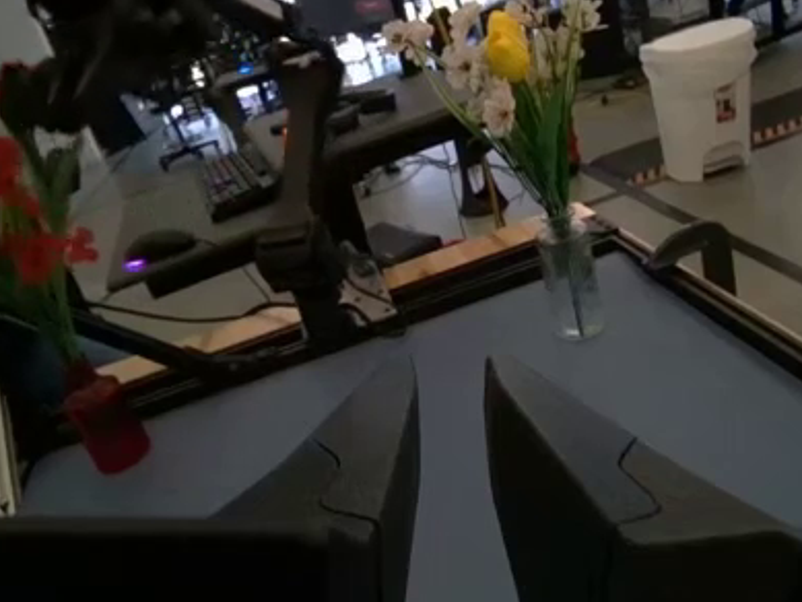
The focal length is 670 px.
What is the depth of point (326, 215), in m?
1.12
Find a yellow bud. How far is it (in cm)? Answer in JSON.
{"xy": [506, 50], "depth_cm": 51.8}
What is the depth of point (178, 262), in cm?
107.9
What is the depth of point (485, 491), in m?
0.54
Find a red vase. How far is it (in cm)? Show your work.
Pixel: (118, 442)
Opposite edges: (75, 366), (131, 467)
Span in pixels = sqrt((131 - 75)^2 + (467 - 366)^2) = 115 px
Actual span ≈ 12.3 cm
Distance from the camera = focal length * actual span / span in pixels = 670 * 12.3 / 115 = 71.7 cm
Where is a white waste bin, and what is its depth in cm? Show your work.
Pixel: (699, 58)
Opposite edges: (693, 28), (725, 164)
Span in pixels = sqrt((725 - 693)^2 + (164 - 28)^2) = 140 px
Actual span ≈ 62.0 cm
Distance from the camera = focal length * actual span / span in pixels = 670 * 62.0 / 140 = 296.7 cm
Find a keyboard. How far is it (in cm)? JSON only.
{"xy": [242, 180], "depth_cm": 125.6}
